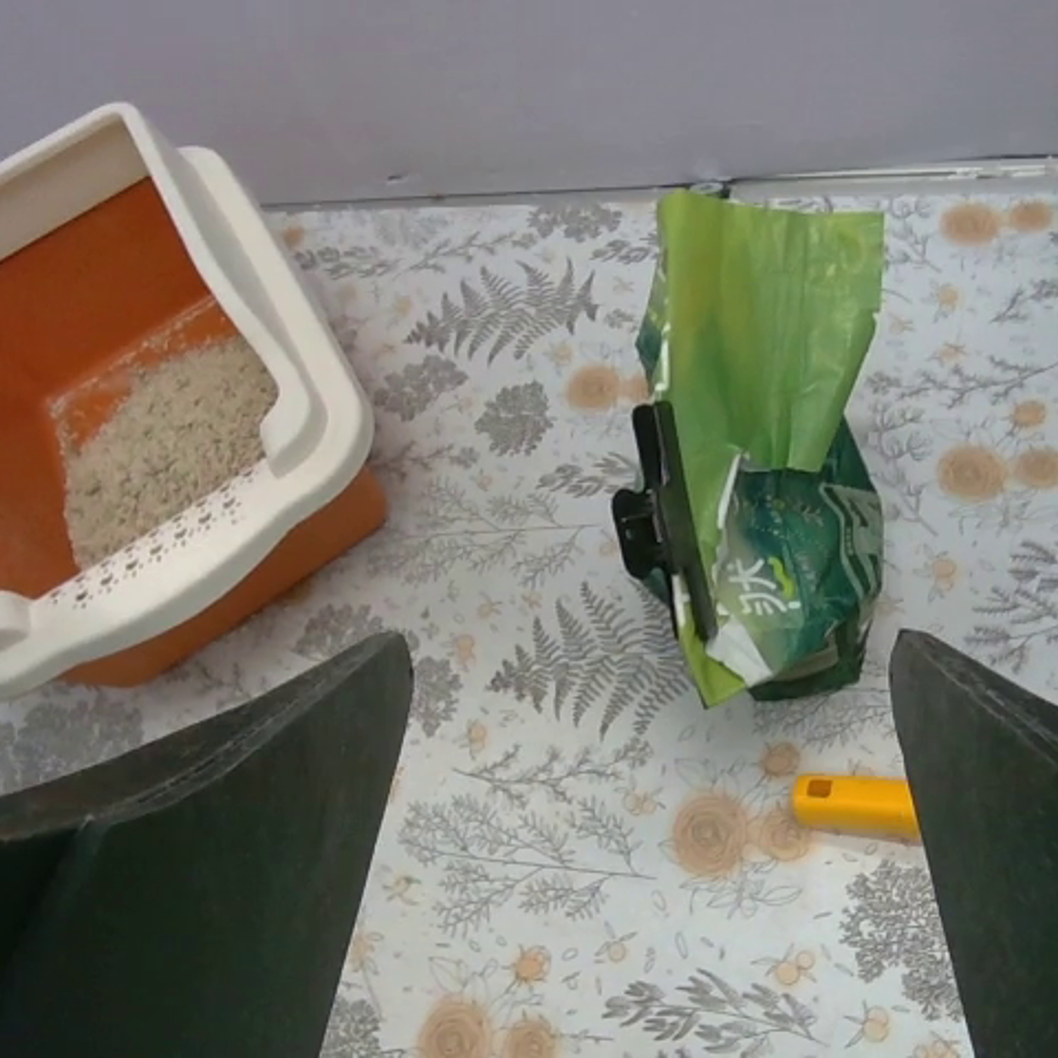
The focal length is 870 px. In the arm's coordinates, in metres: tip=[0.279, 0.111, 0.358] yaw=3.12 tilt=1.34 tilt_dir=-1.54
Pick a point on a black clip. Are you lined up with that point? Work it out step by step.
Black clip: at (653, 519)
Where the gripper would land if lowered vertically: (801, 864)
Gap right in the picture ~ -0.036 m
Gap up in the picture ~ 0.112 m
Picture right, in the arm's axes = (cos(yaw), sin(yaw)) = (cos(3.12), sin(3.12)) = (-1.000, 0.022)
Picture up, in the arm's axes = (-sin(yaw), cos(yaw)) = (-0.022, -1.000)
Move = gap right * picture right + gap up * picture up = -0.036 * (-1.000, 0.022) + 0.112 * (-0.022, -1.000) = (0.034, -0.113) m
Goal = tip + move = (0.279, 0.111) + (0.034, -0.113) = (0.313, -0.002) m
Length of the move = sqrt(0.034**2 + (-0.113)**2) = 0.118 m
Lined up (within 0.02 m)? 0.118 >= 0.02, so no
